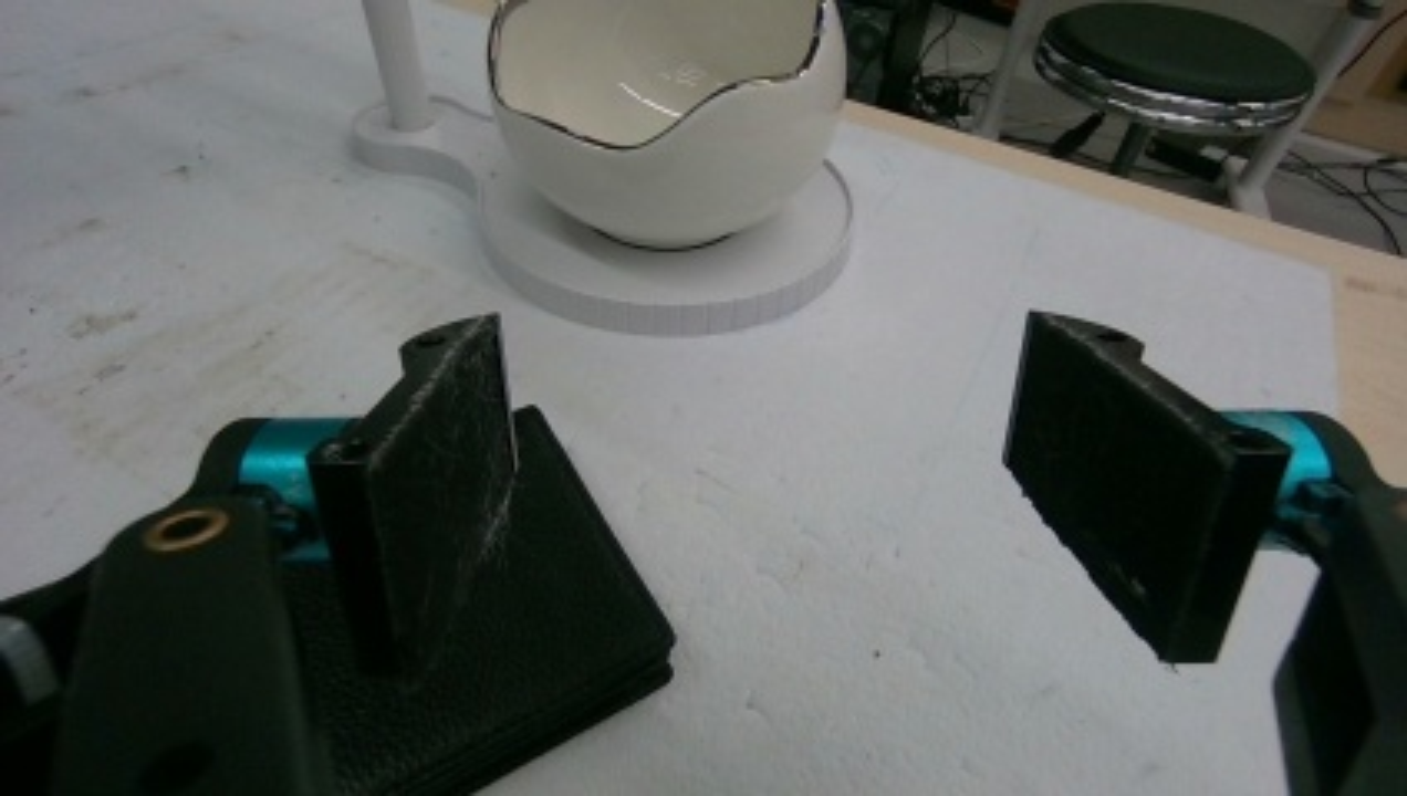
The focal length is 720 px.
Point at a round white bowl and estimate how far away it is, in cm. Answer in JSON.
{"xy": [665, 97], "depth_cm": 32.2}
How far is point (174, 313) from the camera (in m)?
0.272
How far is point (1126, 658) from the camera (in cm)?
19.3
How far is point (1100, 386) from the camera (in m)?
0.088
